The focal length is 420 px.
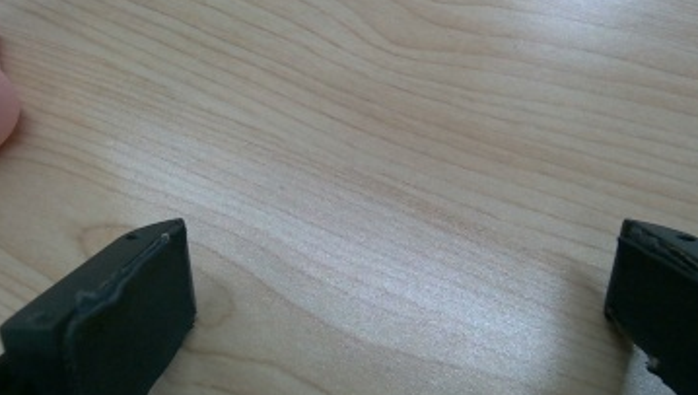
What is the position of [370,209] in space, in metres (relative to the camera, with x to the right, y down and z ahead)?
(0.006, 0.003, 0.107)

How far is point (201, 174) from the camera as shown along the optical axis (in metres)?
0.113

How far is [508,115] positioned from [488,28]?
3.6 cm

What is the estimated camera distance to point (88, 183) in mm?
113

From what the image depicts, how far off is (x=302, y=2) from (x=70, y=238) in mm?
100

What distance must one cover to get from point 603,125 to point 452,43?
0.051 meters

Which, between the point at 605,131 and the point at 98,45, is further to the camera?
the point at 98,45

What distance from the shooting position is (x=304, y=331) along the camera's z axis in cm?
9.4

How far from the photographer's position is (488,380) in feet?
0.289

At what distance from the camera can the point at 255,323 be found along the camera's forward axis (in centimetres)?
9.5

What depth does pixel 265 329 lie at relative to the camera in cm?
9.4

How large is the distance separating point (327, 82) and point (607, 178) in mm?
82

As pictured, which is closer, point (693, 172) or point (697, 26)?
point (693, 172)

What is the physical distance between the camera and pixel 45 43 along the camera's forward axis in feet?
0.455

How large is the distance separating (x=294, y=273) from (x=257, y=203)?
2.1 cm

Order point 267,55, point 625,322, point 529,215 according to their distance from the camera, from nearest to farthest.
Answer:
point 625,322 < point 529,215 < point 267,55

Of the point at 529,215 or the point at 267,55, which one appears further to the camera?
the point at 267,55

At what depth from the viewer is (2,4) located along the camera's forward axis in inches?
5.84

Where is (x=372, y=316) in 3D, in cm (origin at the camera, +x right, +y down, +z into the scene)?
(0.5, 2.7, 9.5)

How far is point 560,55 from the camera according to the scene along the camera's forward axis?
0.428 ft

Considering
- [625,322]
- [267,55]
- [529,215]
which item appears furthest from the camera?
[267,55]

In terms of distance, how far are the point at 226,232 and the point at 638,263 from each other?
8.8 cm

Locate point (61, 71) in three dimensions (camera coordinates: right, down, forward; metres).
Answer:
(-0.088, -0.039, 0.133)
